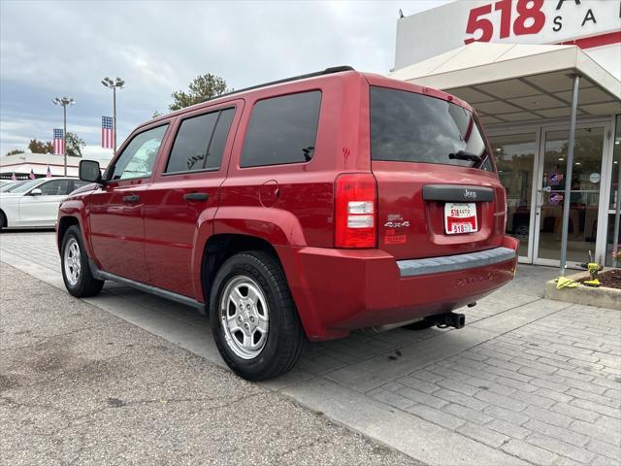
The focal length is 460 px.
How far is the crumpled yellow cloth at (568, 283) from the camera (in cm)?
578.1
